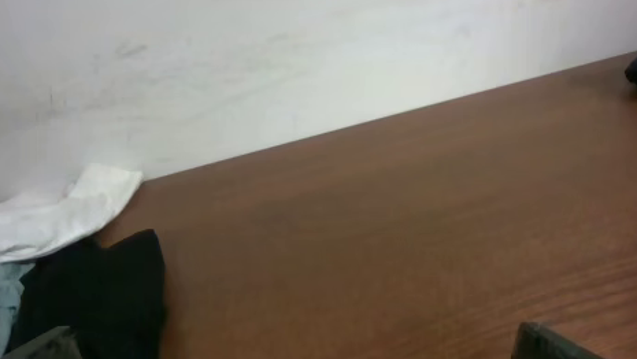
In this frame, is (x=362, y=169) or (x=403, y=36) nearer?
(x=362, y=169)

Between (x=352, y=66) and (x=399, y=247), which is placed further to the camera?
(x=352, y=66)

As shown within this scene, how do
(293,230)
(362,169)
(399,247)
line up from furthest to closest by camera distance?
(362,169)
(293,230)
(399,247)

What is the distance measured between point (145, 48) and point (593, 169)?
50.9 centimetres

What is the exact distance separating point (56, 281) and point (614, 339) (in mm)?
418

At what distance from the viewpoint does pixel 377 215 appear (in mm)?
429

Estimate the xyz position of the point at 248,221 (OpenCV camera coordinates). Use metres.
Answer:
(-0.073, 0.043, 0.460)

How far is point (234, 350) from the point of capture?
1.020 feet

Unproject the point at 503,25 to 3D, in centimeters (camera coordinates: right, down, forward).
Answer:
(26.6, -22.2, 65.6)

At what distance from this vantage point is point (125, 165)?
590 millimetres

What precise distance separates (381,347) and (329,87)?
408mm

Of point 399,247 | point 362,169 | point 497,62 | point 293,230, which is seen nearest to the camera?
point 399,247

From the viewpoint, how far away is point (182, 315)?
35.1cm

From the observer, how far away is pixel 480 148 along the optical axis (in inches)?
20.31

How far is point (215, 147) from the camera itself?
2.020 feet

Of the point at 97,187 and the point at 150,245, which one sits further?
the point at 97,187

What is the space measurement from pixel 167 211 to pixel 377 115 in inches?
13.11

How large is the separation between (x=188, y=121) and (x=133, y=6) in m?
0.152

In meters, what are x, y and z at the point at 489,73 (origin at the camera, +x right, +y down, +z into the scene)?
(0.258, -0.160, 0.685)

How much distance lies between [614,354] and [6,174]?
25.74 inches

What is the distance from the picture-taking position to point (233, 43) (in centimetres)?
56.2

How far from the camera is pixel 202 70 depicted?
1.854 feet

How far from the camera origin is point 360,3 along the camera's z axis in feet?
1.920
